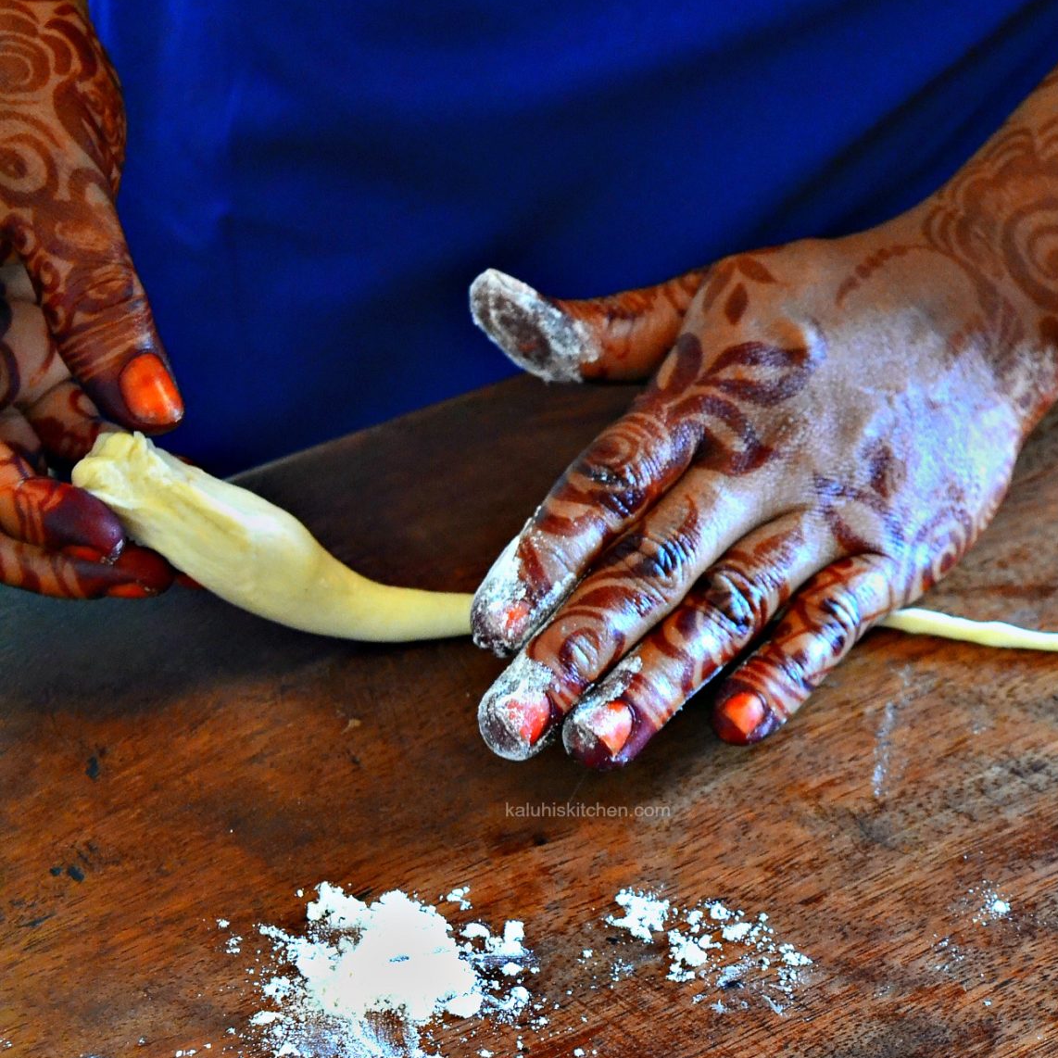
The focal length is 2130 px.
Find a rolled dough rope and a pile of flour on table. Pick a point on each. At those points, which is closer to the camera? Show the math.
Rolled dough rope: pixel (253, 547), depth ≈ 58.9 cm
Pile of flour on table: pixel (386, 982), depth ≈ 51.9 cm
Compare the depths: 51.9 < 58.9
Answer: pile of flour on table
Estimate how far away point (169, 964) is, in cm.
52.3
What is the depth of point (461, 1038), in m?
0.508
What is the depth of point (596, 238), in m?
0.709
